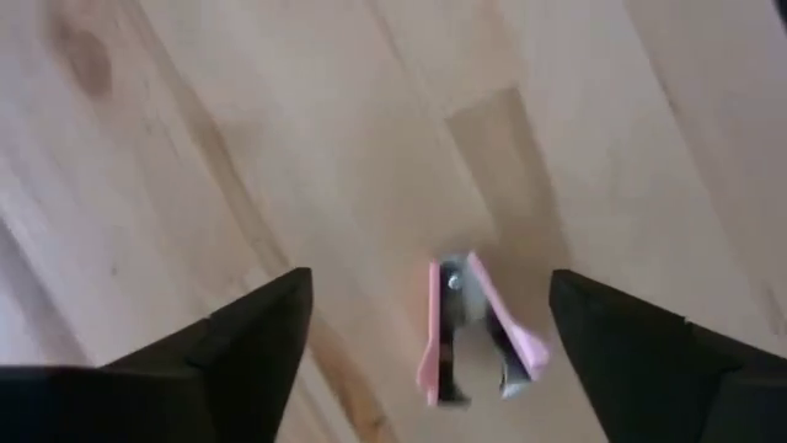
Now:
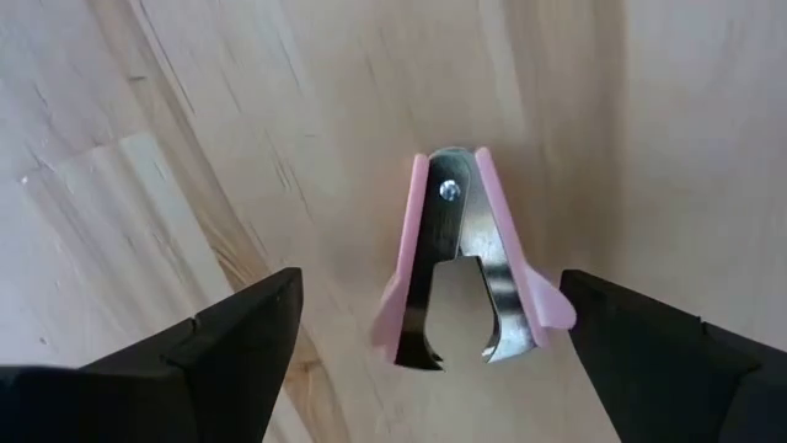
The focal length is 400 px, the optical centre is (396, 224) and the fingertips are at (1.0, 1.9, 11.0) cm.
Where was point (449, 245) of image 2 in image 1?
[461, 318]
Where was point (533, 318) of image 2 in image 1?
[525, 361]
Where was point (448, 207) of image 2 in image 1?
[455, 293]
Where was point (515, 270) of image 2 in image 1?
[507, 329]
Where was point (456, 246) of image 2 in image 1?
[466, 319]
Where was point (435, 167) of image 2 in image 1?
[443, 269]
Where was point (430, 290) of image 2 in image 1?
[453, 347]
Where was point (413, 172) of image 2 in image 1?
[429, 275]
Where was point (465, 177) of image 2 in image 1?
[463, 274]
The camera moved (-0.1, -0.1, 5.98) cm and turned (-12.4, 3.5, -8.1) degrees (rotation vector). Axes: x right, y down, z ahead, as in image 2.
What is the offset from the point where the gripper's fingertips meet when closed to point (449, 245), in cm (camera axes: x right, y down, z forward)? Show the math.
In image 1: (461, 318)
Lens distortion: small
Corrected for the turn = (461, 318) rotated by (12.4, -3.5, 8.1) degrees = (427, 236)
Shift in x = 427 - 449 = -22 px
Pixels from centre = 427 - 396 = 31 px
Depth = (focal length * move right - pixels from centre * move ahead) / shift = (400 * (-0.1) - 31 * 5.98) / (-22) = (-40 - 185.38) / (-22) = -225.38 / (-22) = 10.2 cm
Right of the camera = (x - centre x) * depth / focal length = (449 - 396) * 10.2 / 400 = 1.4 cm
Down from the camera = (y - centre y) * depth / focal length = (245 - 224) * 10.2 / 400 = 0.5 cm
From the fingertips = (right, down, depth) - fingertips = (1.4, 0.5, 10.2) - (1.0, 1.9, 11.0) = (0.4, -1.4, -0.8) cm
Between the fingers? maybe
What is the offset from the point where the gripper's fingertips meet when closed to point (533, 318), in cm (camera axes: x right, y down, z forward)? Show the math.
In image 1: (525, 361)
Lens distortion: small
Corrected for the turn = (525, 361) rotated by (12.4, -3.5, 8.1) degrees = (479, 282)
Shift in x = 479 - 533 = -54 px
Pixels from centre = 479 - 396 = 83 px
Depth = (focal length * move right - pixels from centre * move ahead) / shift = (400 * (-0.1) - 83 * 5.98) / (-54) = (-40 - 496.34) / (-54) = -536.34 / (-54) = 9.9 cm
Right of the camera = (x - centre x) * depth / focal length = (533 - 396) * 9.9 / 400 = 3.4 cm
Down from the camera = (y - centre y) * depth / focal length = (318 - 224) * 9.9 / 400 = 2.3 cm
From the fingertips = (right, down, depth) - fingertips = (3.4, 2.3, 9.9) - (1.0, 1.9, 11.0) = (2.4, 0.4, -1.1) cm
Between the fingers? maybe
